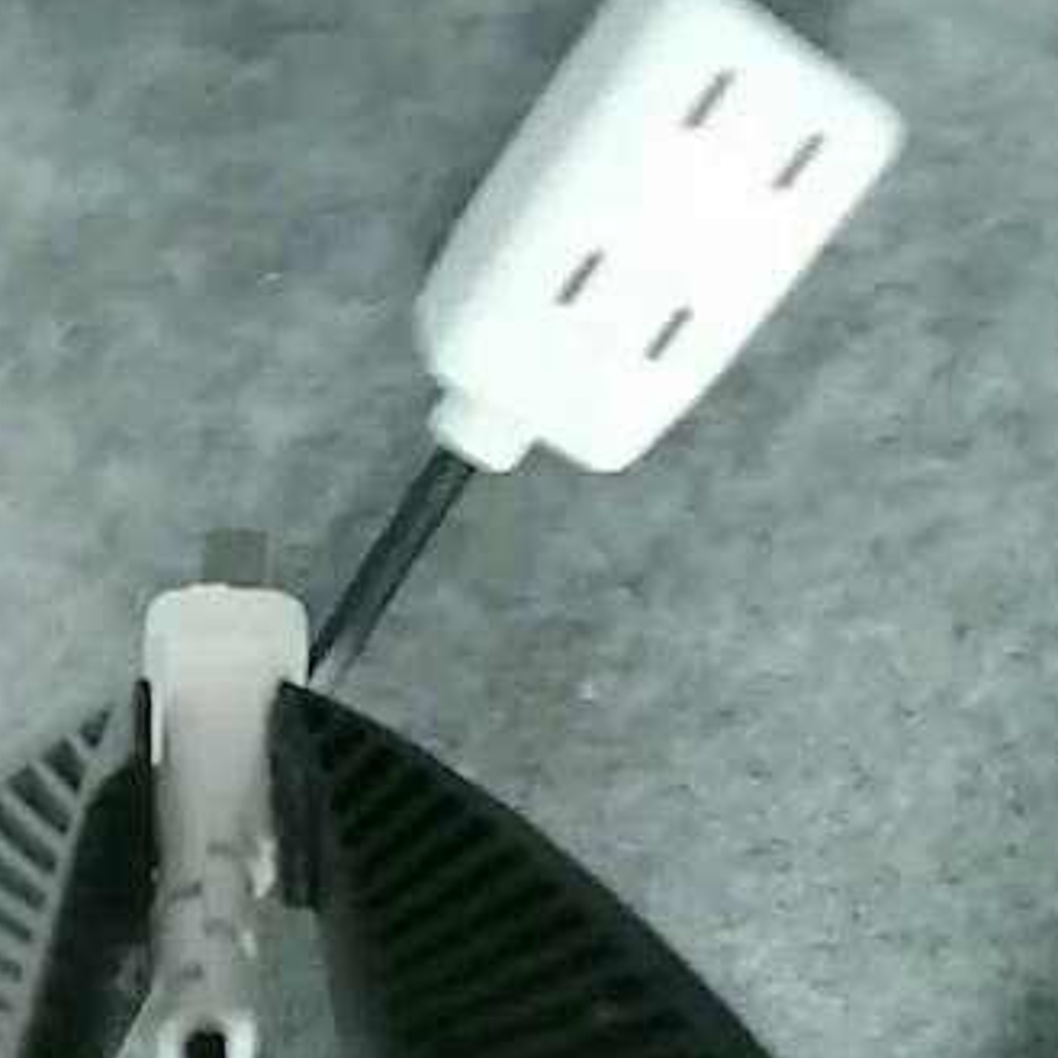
For a two-finger grasp, how wide is the white outlet socket? Reply in plain English.
=> The estimated width of the white outlet socket is 3.4 centimetres.
Quick one: depth of the white outlet socket? Reply in plain English.
=> The distance from the camera to the white outlet socket comes out to 15.3 centimetres.
